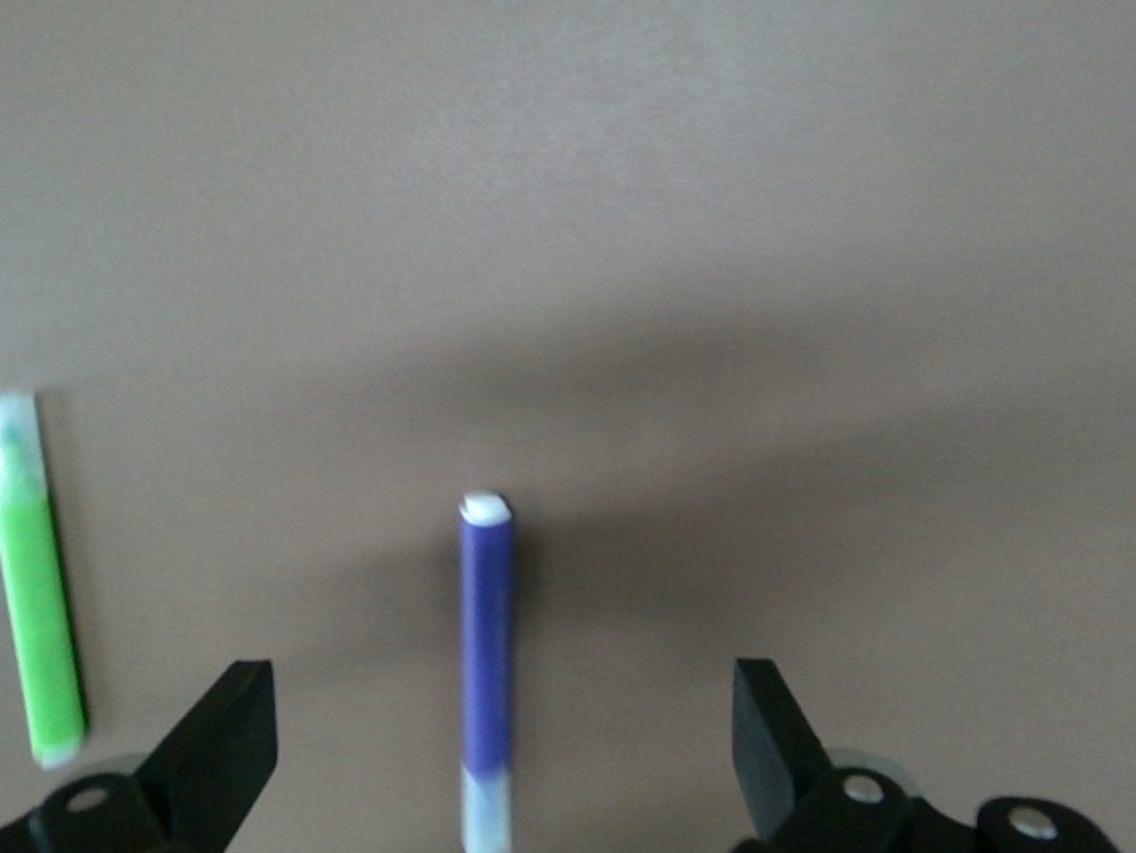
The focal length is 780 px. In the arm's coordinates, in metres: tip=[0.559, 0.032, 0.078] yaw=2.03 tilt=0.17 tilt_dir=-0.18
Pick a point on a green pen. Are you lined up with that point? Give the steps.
Green pen: at (7, 416)
Spot straight below the gripper: (548, 517)
Gap right in the picture: about -0.179 m
Gap up in the picture: about 0.034 m
Picture right, in the arm's axes = (cos(yaw), sin(yaw)) = (cos(2.03), sin(2.03)) = (-0.443, 0.896)
Picture up, in the arm's axes = (-sin(yaw), cos(yaw)) = (-0.896, -0.443)
Move = gap right * picture right + gap up * picture up = -0.179 * (-0.443, 0.896) + 0.034 * (-0.896, -0.443) = (0.049, -0.175) m
New position = tip + move = (0.559, 0.032) + (0.049, -0.175) = (0.608, -0.143) m
Distance to move = sqrt(0.049^2 + (-0.175)^2) = 0.182 m
Lined up (within 0.02 m)? 0.182 >= 0.02, so no
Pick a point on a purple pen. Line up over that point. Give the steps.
Purple pen: at (482, 510)
Spot straight below the gripper: (548, 517)
Gap right in the picture: about -0.021 m
Gap up in the picture: about 0.003 m
Picture right, in the arm's axes = (cos(yaw), sin(yaw)) = (cos(2.03), sin(2.03)) = (-0.443, 0.896)
Picture up, in the arm's axes = (-sin(yaw), cos(yaw)) = (-0.896, -0.443)
Move = gap right * picture right + gap up * picture up = -0.021 * (-0.443, 0.896) + 0.003 * (-0.896, -0.443) = (0.007, -0.020) m
New position = tip + move = (0.559, 0.032) + (0.007, -0.020) = (0.566, 0.012) m
Distance to move = sqrt(0.007^2 + (-0.020)^2) = 0.021 m
Lined up already (within 0.02 m)? 0.021 >= 0.02, so no
